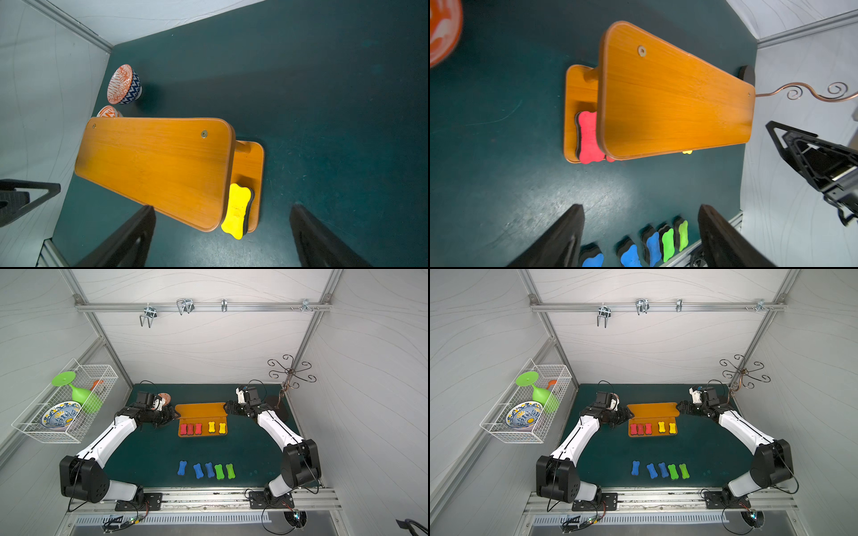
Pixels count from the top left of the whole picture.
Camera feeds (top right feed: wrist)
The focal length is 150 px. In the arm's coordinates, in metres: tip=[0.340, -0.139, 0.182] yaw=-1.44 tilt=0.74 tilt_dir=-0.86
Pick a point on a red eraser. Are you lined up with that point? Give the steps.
Red eraser: pixel (588, 136)
Going straight down, the gripper lands at: (579, 160)
Gap right in the image ≈ 0.014 m
Gap up in the image ≈ 0.030 m
Image right, in the arm's axes = (cos(yaw), sin(yaw)) = (cos(-1.44), sin(-1.44)) = (0.130, -0.991)
Image up, in the arm's axes = (-sin(yaw), cos(yaw)) = (0.991, 0.130)
Move = gap right · image right + gap up · image up = 0.014 · (0.130, -0.991) + 0.030 · (0.991, 0.130) = (0.032, -0.010) m
New position = tip + move = (0.340, -0.139) + (0.032, -0.010) = (0.372, -0.149) m
Distance to move = √(0.032² + (-0.010)²) = 0.034 m
Lined up (within 0.02 m)? 0.034 ≥ 0.02, so no
